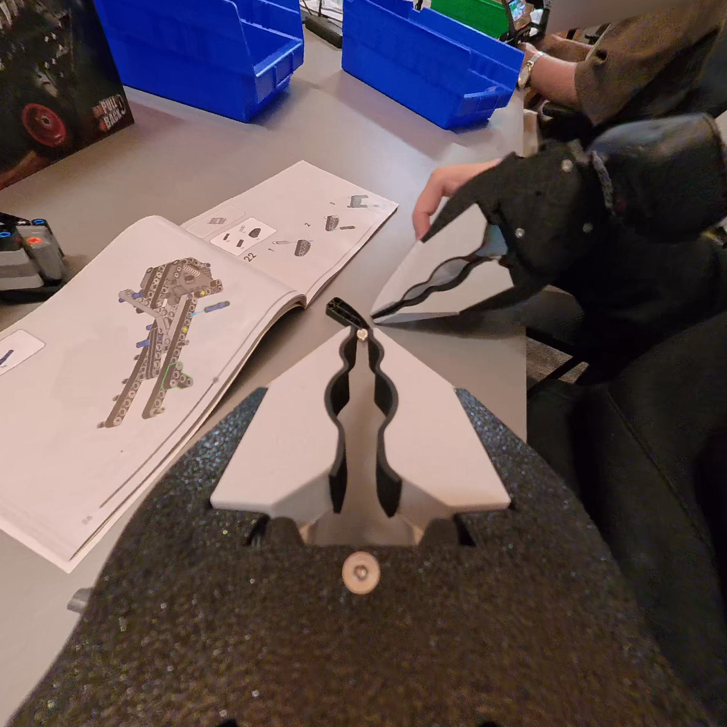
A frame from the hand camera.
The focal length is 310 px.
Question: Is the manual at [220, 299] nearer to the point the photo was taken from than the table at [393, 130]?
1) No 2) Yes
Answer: 2

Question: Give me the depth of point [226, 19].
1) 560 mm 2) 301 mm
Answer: 2

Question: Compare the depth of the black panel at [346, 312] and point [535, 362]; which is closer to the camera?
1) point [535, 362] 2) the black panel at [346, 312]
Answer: 2

